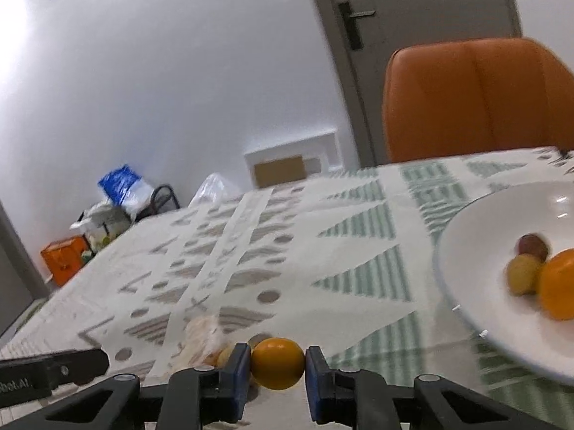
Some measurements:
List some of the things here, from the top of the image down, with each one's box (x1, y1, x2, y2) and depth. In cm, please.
blue plastic bag: [98, 165, 153, 217]; 180.7 cm
clear plastic bag: [189, 173, 243, 207]; 165.4 cm
dark red round fruit: [517, 233, 550, 262]; 20.6 cm
orange box: [41, 236, 89, 287]; 220.1 cm
green round fruit: [506, 254, 543, 296]; 19.1 cm
clear plastic bag: [171, 315, 227, 373]; 24.4 cm

